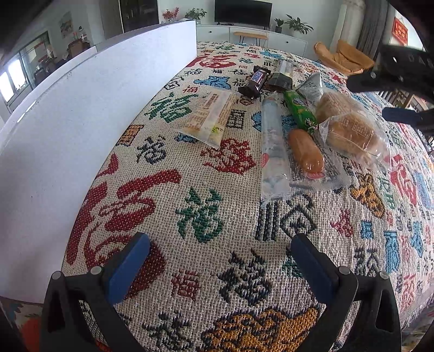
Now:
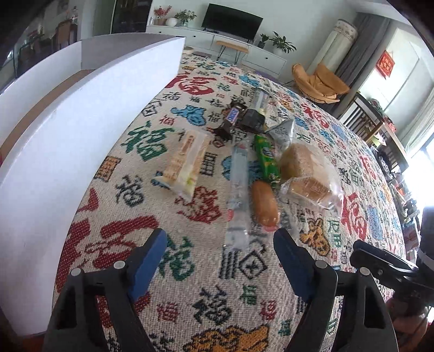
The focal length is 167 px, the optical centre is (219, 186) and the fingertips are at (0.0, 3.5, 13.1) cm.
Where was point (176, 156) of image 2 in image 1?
[200, 109]
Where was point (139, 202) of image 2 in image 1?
[160, 159]
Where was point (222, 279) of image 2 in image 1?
[259, 241]
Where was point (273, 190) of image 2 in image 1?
[312, 137]
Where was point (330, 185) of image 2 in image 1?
[374, 130]
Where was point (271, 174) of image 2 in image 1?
[307, 119]
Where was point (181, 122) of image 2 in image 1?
[205, 88]
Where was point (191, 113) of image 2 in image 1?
[215, 81]
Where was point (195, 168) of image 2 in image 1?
[221, 119]
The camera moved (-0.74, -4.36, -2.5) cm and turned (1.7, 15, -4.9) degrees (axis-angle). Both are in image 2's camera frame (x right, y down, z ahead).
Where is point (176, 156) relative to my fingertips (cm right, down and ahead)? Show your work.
In image 1: (200, 109)
Lens distortion: too large to triangulate
Depth ≈ 17.5 cm
Right of the camera ≈ -4.6 cm
Down from the camera ≈ -3.3 cm
Offset = (right, down, depth) - fingertips = (-4.6, -3.3, 17.5) - (0.0, 3.5, 13.1) = (-4.6, -6.8, 4.4) cm
Is that point where the fingertips would close? no
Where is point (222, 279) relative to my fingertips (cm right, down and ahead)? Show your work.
In image 1: (259, 241)
Lens distortion: too large to triangulate
Depth ≈ 13.9 cm
Right of the camera ≈ 0.3 cm
Down from the camera ≈ 8.7 cm
Offset = (right, down, depth) - fingertips = (0.3, 8.7, 13.9) - (0.0, 3.5, 13.1) = (0.3, 5.2, 0.8) cm
Is that point where the fingertips would close? no
